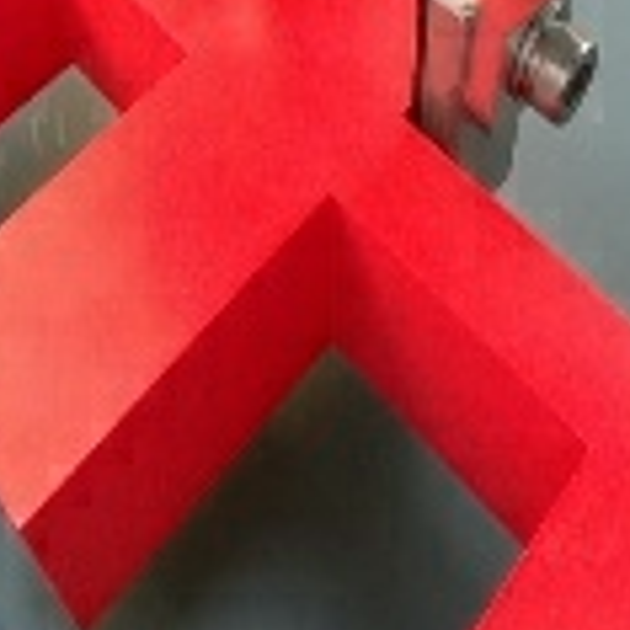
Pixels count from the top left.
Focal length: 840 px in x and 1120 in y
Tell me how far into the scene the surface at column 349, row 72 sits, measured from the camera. It's about 140 mm away.
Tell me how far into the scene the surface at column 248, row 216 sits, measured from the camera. It's about 127 mm away.
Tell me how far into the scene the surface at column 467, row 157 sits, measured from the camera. It's about 139 mm away.
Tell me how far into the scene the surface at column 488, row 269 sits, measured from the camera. It's about 123 mm away.
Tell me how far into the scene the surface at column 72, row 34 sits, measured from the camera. It's about 174 mm away.
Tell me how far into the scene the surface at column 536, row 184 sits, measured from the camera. It's about 186 mm away.
